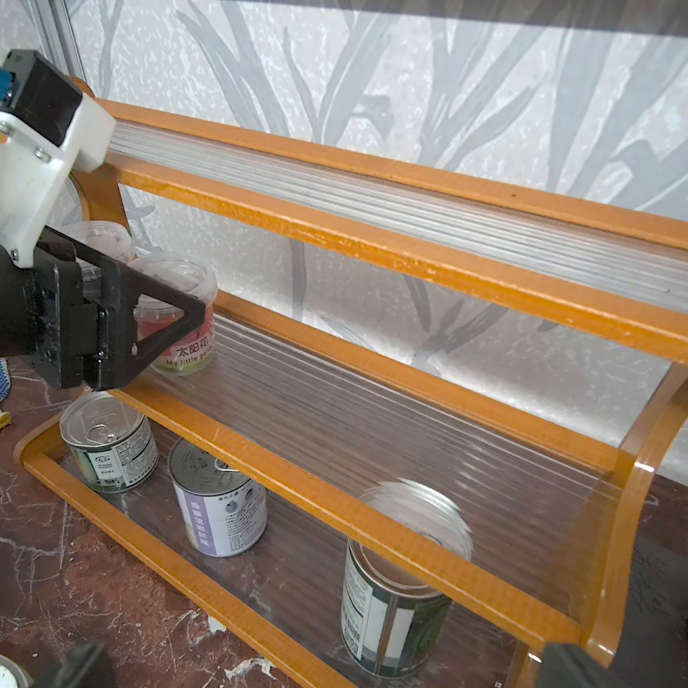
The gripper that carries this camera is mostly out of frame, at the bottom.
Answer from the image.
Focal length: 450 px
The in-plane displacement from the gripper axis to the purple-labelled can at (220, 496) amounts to 8 centimetres left and 13 centimetres down.
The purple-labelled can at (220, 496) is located 26 centimetres from the end effector's fingertips.
